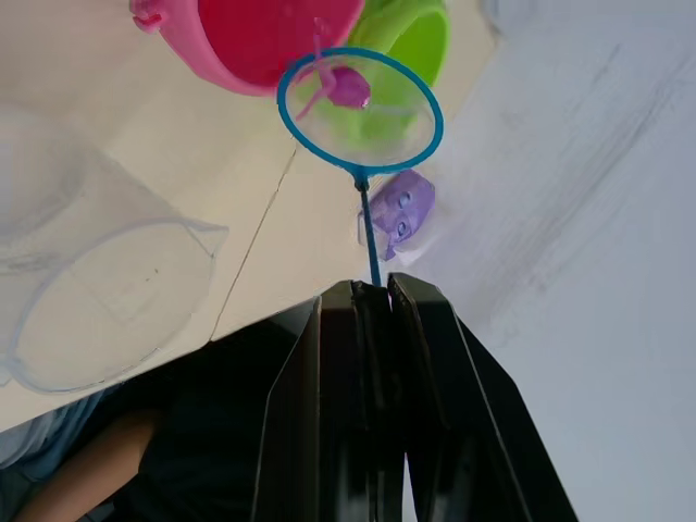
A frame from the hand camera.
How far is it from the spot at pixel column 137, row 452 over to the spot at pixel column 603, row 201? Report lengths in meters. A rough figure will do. 0.93
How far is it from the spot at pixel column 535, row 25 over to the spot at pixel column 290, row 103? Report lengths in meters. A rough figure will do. 0.65
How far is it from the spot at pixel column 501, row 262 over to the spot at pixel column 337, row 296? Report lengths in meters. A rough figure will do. 0.74
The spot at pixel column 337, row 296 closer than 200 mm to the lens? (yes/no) Yes
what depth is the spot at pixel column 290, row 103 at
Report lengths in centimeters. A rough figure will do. 19
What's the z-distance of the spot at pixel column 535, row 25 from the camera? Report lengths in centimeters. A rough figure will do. 67
